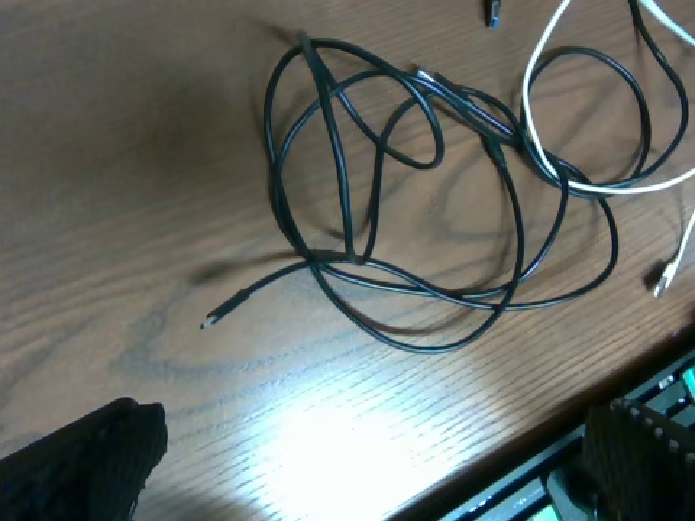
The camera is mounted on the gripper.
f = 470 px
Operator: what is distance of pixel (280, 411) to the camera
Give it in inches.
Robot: 11.7 inches
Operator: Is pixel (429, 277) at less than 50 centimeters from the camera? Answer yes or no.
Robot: yes
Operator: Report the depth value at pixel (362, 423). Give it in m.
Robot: 0.306 meters
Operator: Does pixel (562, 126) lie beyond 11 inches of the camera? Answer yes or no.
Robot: yes
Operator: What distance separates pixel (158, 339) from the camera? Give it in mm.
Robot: 290 millimeters
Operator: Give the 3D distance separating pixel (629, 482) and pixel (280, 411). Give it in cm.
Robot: 24.4 centimeters
